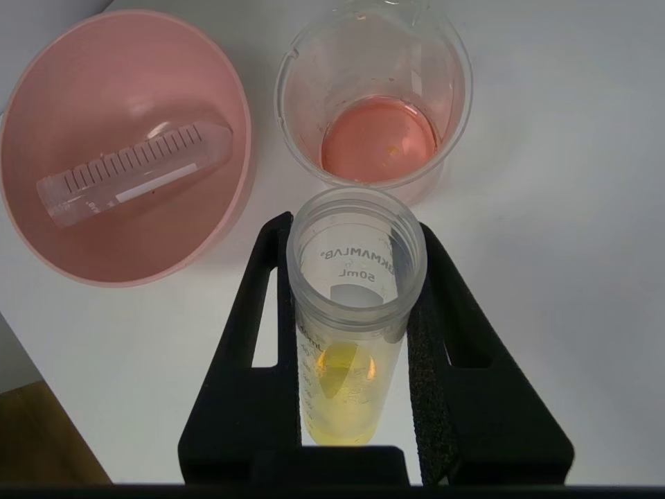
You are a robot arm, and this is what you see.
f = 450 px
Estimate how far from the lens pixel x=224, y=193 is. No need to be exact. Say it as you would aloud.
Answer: Twenty-nine centimetres.
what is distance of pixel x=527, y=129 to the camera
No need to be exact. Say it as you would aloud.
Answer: Twenty-eight centimetres.
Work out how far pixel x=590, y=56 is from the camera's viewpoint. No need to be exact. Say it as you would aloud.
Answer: Twenty-seven centimetres.
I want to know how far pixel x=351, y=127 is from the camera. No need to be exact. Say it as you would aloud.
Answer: Twenty-nine centimetres.
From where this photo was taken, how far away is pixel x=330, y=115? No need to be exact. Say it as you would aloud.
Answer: Twenty-eight centimetres.
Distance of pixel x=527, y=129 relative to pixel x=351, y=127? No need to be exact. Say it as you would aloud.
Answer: Eleven centimetres.
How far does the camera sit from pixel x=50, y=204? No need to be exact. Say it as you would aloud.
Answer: Twenty-four centimetres.
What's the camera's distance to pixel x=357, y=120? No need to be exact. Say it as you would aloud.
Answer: Twenty-nine centimetres.
